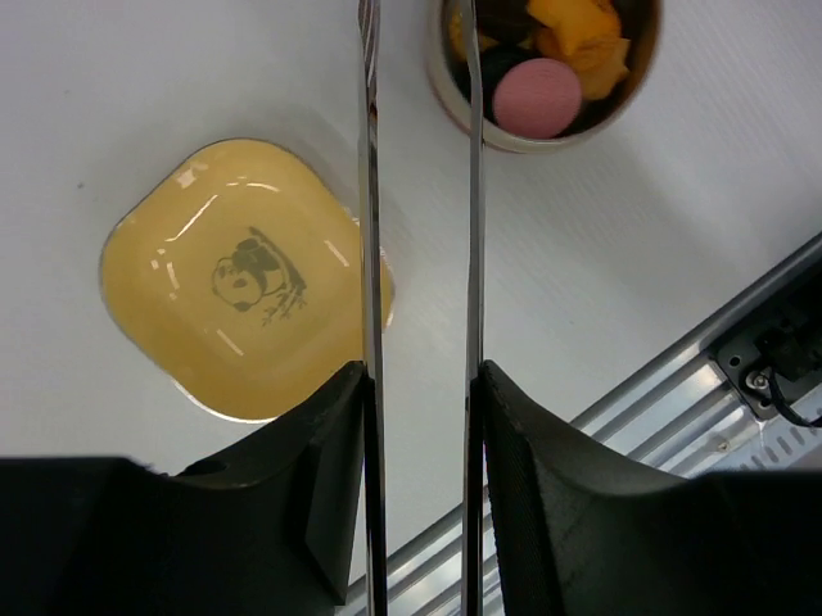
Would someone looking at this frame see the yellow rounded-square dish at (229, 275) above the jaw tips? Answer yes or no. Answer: Yes.
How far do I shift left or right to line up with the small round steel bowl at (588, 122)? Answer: Approximately 3.4 inches right.
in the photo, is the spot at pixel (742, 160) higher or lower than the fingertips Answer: In the photo, the spot at pixel (742, 160) appears higher than the fingertips.
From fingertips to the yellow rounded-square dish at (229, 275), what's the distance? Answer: 7.9 inches in a straight line.
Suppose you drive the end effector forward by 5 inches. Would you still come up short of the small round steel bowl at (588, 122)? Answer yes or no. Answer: Yes
